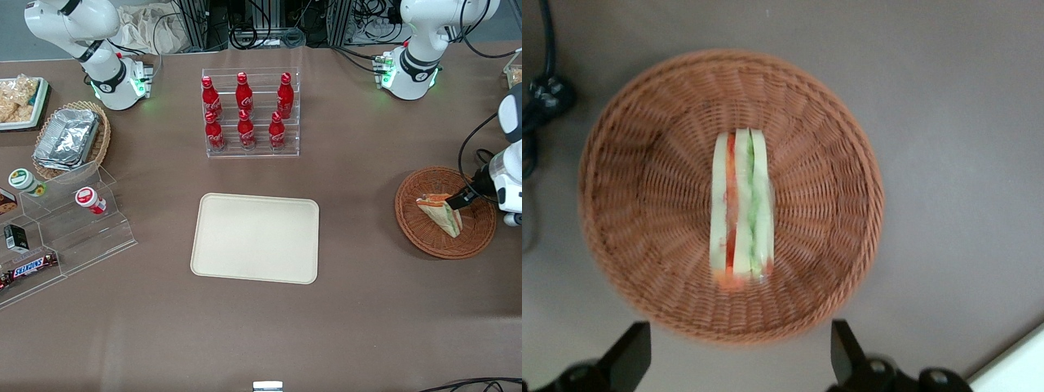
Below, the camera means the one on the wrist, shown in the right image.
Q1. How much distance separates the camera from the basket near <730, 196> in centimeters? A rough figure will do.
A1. 29 cm.

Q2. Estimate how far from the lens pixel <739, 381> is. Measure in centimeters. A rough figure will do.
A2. 41 cm.

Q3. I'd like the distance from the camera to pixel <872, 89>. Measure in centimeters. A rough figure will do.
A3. 33 cm.

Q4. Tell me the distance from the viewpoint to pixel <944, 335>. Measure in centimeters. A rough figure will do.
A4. 39 cm.

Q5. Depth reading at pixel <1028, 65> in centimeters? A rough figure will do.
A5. 32 cm.

